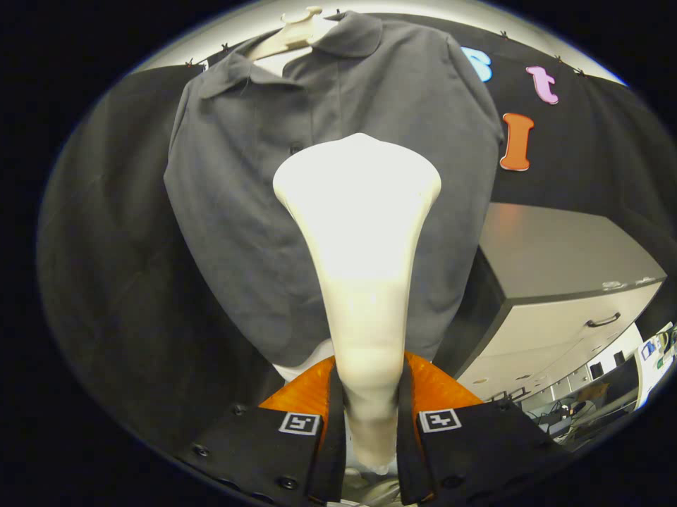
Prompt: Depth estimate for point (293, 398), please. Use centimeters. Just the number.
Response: 8.6

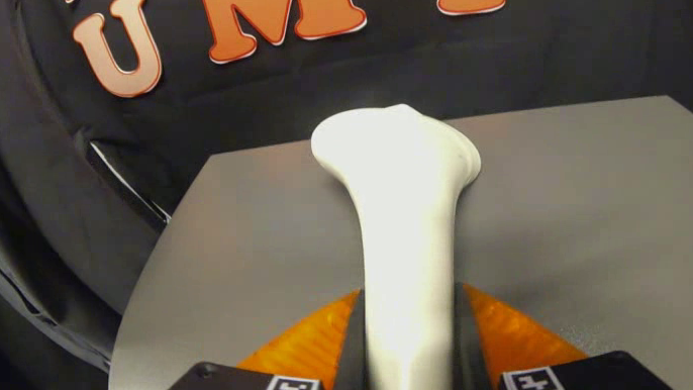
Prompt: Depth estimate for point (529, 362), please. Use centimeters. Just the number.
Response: 7.5

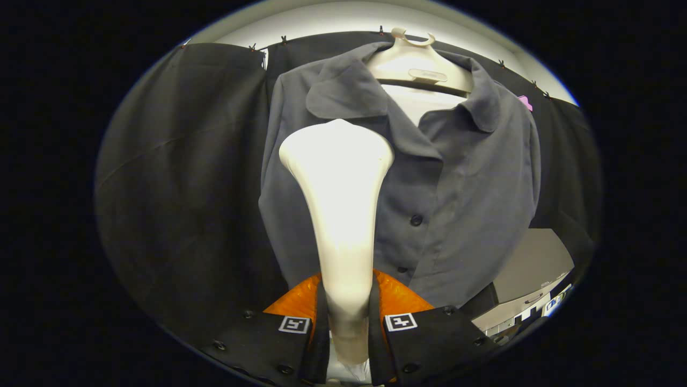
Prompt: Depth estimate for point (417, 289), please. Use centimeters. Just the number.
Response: 27.4

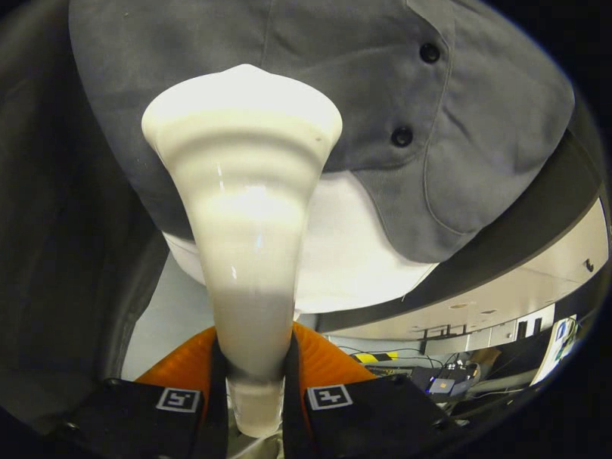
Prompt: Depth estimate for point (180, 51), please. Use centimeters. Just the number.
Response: 9.5

